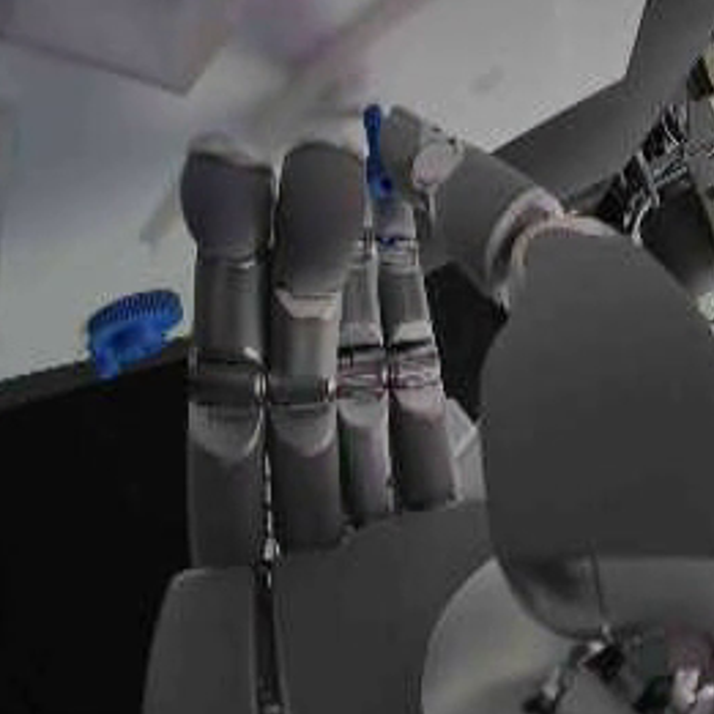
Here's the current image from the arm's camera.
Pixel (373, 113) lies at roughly 0.118m from the camera.
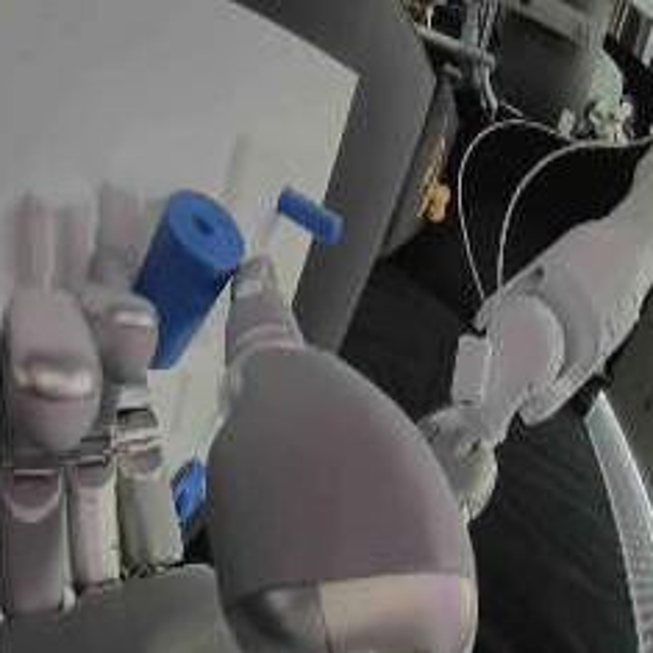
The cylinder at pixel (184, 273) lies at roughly 0.126m from the camera.
